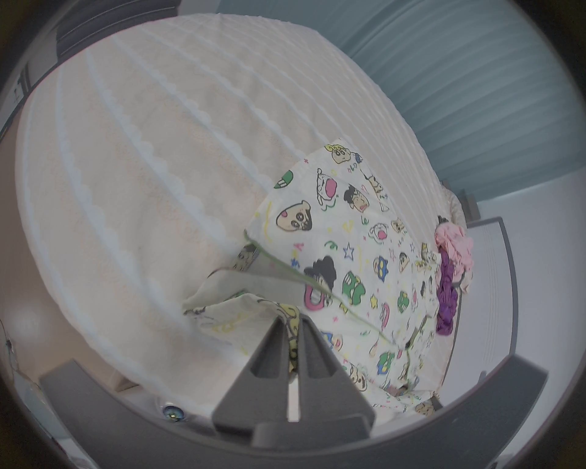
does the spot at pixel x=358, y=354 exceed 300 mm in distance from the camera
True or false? false
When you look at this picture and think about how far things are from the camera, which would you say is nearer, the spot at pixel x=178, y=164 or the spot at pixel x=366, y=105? The nearer one is the spot at pixel x=178, y=164.
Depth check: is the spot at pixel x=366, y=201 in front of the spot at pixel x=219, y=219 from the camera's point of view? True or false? false
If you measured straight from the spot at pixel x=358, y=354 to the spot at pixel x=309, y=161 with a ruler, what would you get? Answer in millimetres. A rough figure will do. The distance is about 289 mm.
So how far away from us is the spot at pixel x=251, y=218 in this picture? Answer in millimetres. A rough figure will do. It's about 156 mm away.
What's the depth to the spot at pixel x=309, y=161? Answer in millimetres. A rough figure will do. It's roughly 211 mm from the lens.
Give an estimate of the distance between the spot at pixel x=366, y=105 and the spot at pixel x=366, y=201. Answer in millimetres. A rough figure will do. About 438 mm.
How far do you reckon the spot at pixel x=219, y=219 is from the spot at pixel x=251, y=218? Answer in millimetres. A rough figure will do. Close to 32 mm.
